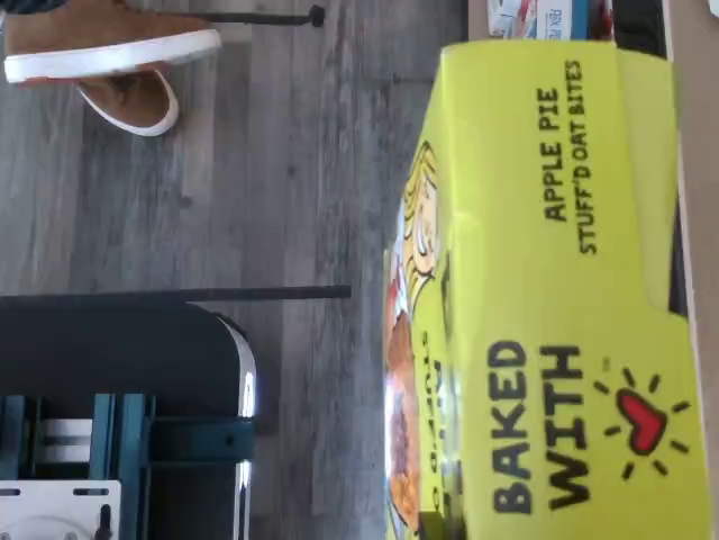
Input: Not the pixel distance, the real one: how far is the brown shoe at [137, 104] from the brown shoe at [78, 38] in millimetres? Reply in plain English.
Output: From the brown shoe at [137, 104] to the brown shoe at [78, 38] it is 133 mm.
